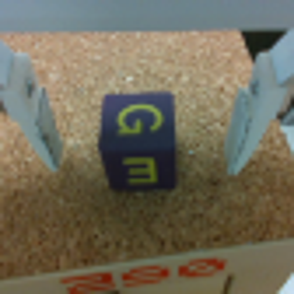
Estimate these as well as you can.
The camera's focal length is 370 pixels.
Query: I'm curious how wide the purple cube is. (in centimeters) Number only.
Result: 3.3
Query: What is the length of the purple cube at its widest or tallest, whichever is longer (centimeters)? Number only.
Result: 4.6
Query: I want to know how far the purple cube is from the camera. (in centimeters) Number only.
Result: 16.4
